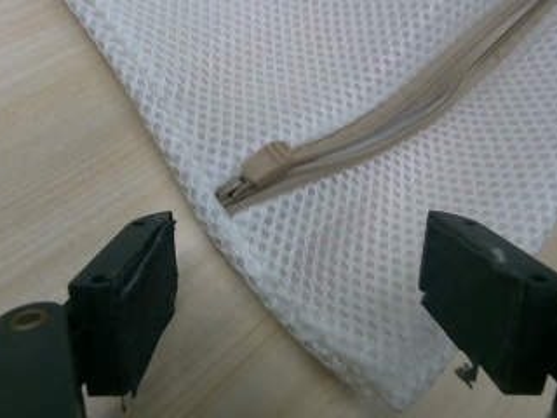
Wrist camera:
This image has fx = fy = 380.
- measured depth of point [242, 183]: 0.123 m
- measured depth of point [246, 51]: 0.147 m
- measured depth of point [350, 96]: 0.147 m
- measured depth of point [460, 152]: 0.146 m
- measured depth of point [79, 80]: 0.130 m
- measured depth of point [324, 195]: 0.129 m
